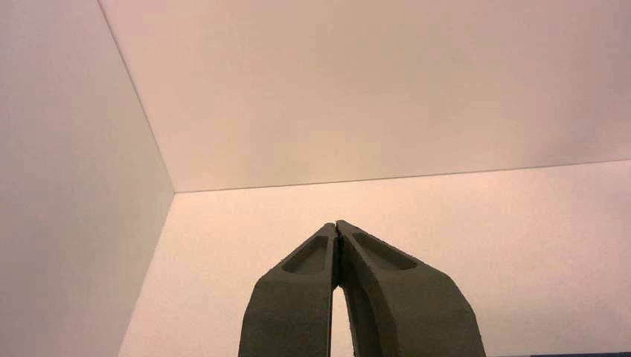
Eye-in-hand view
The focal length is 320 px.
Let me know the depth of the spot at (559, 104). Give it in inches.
23.5
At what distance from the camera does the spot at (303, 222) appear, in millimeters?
614
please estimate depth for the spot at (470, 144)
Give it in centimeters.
64.5
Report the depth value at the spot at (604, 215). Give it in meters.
0.597
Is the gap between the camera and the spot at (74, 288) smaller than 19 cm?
No
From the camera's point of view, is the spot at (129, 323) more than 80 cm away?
No
